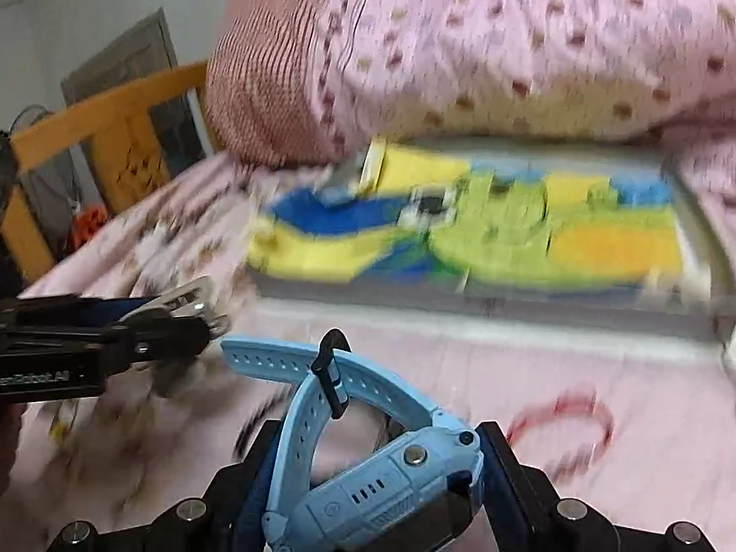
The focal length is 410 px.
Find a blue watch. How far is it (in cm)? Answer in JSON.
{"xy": [344, 536], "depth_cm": 7.8}
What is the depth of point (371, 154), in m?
0.433
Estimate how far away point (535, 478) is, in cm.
8.7
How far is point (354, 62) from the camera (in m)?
0.393
